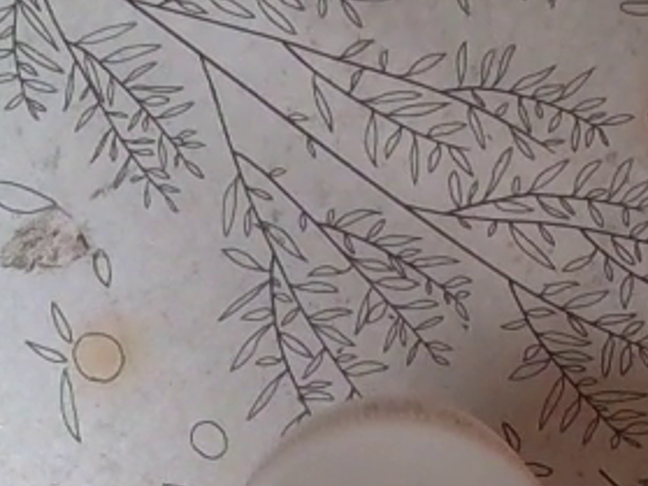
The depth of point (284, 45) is 151 mm.
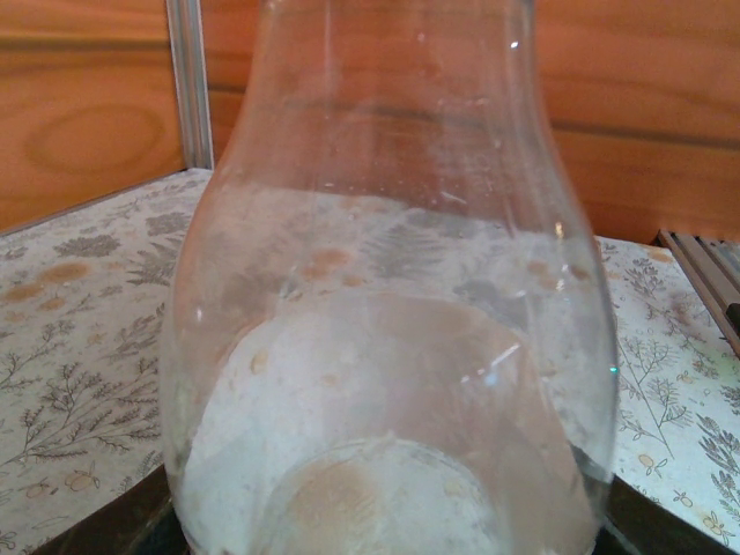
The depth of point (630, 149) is 580 mm.
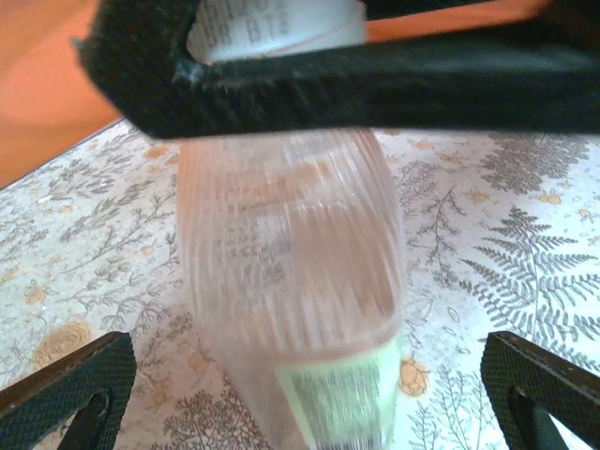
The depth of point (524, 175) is 338 mm.
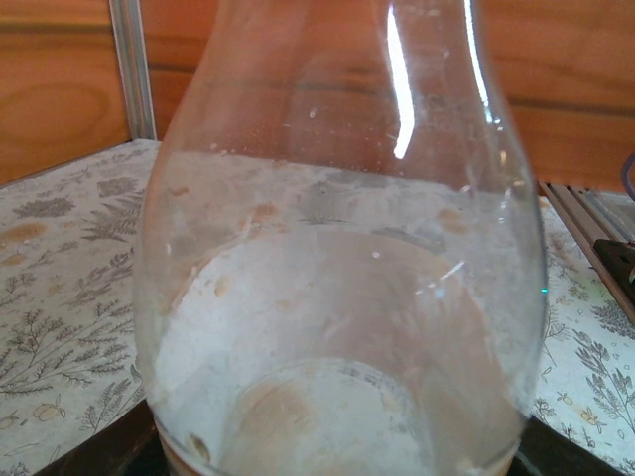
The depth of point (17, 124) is 546 mm.
